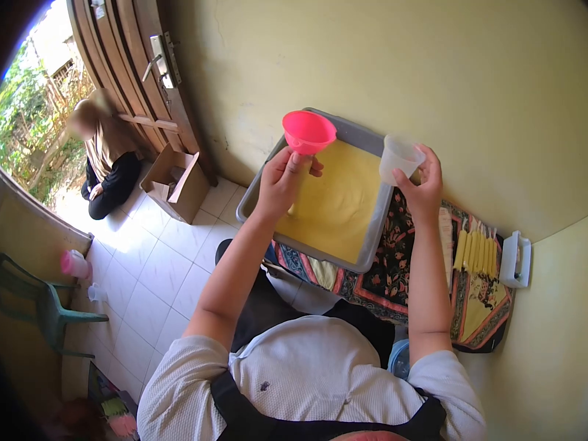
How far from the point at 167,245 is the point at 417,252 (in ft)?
4.372

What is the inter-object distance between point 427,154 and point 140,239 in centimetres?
158.6

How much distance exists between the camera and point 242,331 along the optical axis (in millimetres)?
562

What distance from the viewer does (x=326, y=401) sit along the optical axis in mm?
217

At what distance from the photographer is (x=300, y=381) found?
265mm

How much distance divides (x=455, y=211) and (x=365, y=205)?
37.9cm

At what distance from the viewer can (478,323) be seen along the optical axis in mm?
510

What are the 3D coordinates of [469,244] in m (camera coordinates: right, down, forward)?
(0.581, 0.082, 0.584)

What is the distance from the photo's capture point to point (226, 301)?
406mm

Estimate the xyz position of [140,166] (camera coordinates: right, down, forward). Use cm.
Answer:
(-122.4, -41.7, 144.5)

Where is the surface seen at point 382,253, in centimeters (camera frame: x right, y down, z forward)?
(24.0, 9.0, 57.7)

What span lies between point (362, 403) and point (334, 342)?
0.663 feet

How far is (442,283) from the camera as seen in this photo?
1.232 feet

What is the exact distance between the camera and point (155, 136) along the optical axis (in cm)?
111.7

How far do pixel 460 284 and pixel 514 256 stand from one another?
0.918 ft

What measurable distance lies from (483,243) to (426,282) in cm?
44.9

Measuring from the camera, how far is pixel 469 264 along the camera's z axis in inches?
22.22

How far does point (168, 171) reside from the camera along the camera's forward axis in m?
1.135
